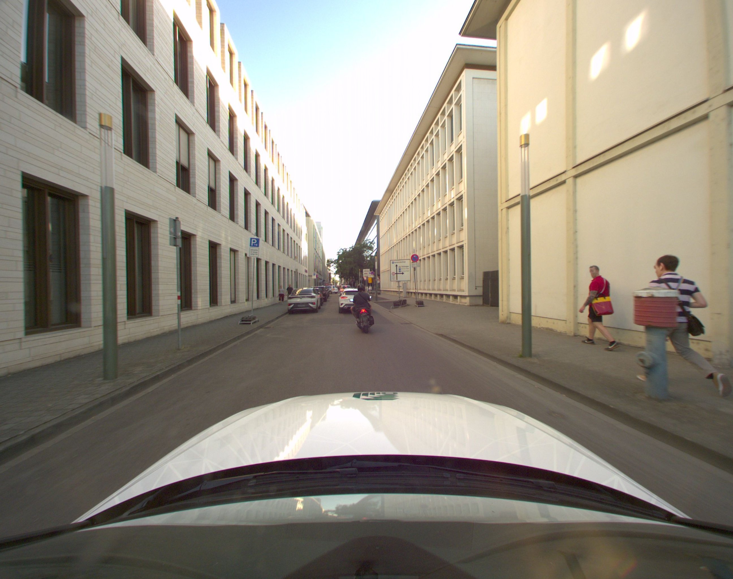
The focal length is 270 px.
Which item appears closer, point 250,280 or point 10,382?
point 10,382

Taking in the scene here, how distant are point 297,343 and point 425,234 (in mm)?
19677

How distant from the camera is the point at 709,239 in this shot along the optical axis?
14.8 feet

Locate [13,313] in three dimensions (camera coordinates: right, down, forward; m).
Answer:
(-6.36, 0.45, 4.87)

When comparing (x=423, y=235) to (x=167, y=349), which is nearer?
(x=167, y=349)

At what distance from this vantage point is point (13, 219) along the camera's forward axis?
16.0 ft

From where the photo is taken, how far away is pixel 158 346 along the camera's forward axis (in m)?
7.24

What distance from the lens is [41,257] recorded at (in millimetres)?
5656

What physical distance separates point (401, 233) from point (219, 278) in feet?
83.7

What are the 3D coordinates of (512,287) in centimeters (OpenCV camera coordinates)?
(495, 0, 960)

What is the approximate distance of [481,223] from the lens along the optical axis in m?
17.3

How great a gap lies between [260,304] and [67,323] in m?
13.9

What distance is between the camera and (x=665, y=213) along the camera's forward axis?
5.18m

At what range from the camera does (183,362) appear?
581cm

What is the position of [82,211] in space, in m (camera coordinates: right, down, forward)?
(-6.72, -1.75, 6.37)

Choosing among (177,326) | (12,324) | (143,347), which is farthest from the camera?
(177,326)

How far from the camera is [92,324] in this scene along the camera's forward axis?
21.1 ft

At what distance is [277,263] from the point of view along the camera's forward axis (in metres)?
26.2

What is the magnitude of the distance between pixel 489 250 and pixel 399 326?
30.8ft

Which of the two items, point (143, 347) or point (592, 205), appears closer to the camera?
point (592, 205)

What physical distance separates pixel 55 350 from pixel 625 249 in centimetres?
1206

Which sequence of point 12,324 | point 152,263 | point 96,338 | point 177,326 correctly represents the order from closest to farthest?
point 12,324
point 96,338
point 152,263
point 177,326

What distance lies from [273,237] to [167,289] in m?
16.9
